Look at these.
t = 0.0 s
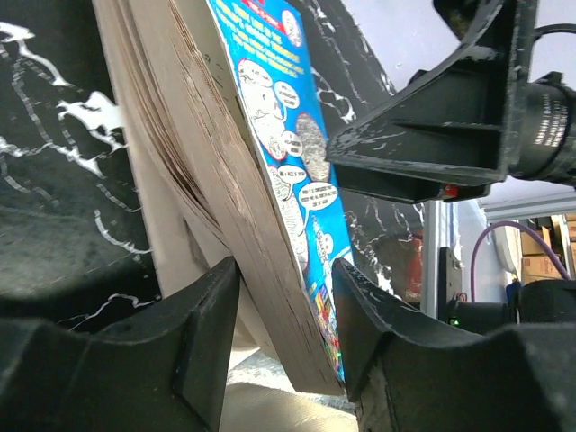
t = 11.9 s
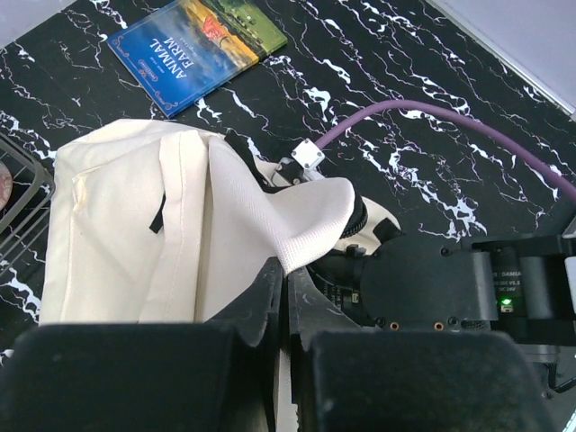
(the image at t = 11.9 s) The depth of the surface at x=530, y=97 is 0.533 metres.
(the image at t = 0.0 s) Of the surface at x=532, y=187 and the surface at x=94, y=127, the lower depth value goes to the surface at x=94, y=127.
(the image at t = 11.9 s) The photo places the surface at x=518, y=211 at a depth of 0.485 metres.
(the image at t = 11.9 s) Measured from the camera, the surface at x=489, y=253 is 0.187 metres away.
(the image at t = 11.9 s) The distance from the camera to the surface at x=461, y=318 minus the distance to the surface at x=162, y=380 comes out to 0.144 metres.
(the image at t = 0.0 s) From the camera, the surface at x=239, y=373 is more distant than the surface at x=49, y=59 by 0.050 metres.
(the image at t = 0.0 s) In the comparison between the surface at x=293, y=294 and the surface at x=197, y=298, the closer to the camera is the surface at x=197, y=298.
